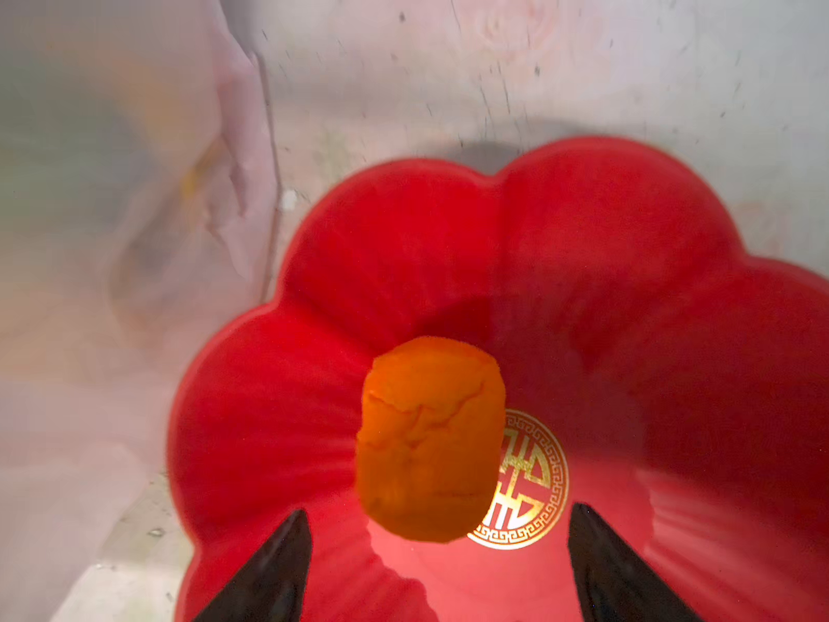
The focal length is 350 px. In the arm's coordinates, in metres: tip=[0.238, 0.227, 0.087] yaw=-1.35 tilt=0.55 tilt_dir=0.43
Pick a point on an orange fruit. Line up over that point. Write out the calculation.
Orange fruit: pixel (430, 447)
Going straight down, the gripper lands at: (435, 508)
Offset right in the image ≈ -0.001 m
Offset up in the image ≈ 0.017 m
Image right, in the arm's axes = (cos(yaw), sin(yaw)) = (cos(-1.35), sin(-1.35)) = (0.219, -0.976)
Image up, in the arm's axes = (-sin(yaw), cos(yaw)) = (0.976, 0.219)
Move = offset right · image right + offset up · image up = -0.001 · (0.219, -0.976) + 0.017 · (0.976, 0.219) = (0.016, 0.005) m
Target = tip + move = (0.238, 0.227) + (0.016, 0.005) = (0.254, 0.232) m
Distance to move = √(0.016² + 0.005²) = 0.017 m
Lined up before the move (within 0.02 m)? 0.017 < 0.02, so yes
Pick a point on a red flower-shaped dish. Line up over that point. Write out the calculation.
Red flower-shaped dish: pixel (684, 350)
Going straight down, the gripper lands at: (435, 508)
Offset right in the image ≈ 0.097 m
Offset up in the image ≈ 0.044 m
Image right, in the arm's axes = (cos(yaw), sin(yaw)) = (cos(-1.35), sin(-1.35)) = (0.219, -0.976)
Image up, in the arm's axes = (-sin(yaw), cos(yaw)) = (0.976, 0.219)
Move = offset right · image right + offset up · image up = 0.097 · (0.219, -0.976) + 0.044 · (0.976, 0.219) = (0.064, -0.085) m
Target = tip + move = (0.238, 0.227) + (0.064, -0.085) = (0.302, 0.142) m
Distance to move = √(0.064² + (-0.085)²) = 0.106 m
Lined up before the move (within 0.02 m)? 0.106 ≥ 0.02, so no
